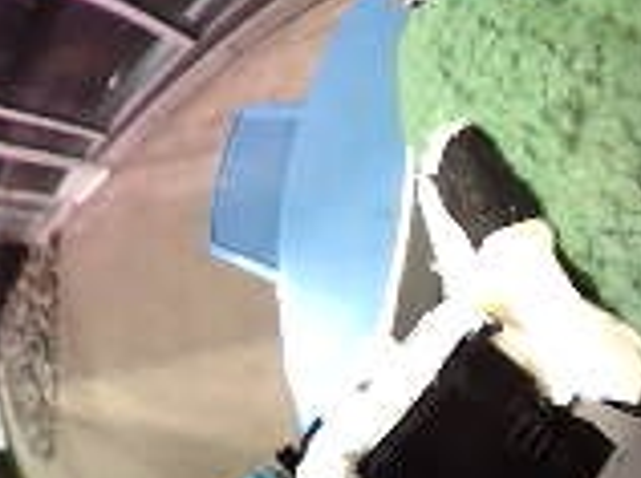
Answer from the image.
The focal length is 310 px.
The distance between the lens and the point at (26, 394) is 3.56 metres.
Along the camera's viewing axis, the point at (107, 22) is 1.11 metres out.
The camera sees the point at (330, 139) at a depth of 0.35 metres.
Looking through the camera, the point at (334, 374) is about 0.33 metres away.
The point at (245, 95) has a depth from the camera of 1.49 metres.
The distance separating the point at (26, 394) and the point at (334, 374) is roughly 6.62 metres.
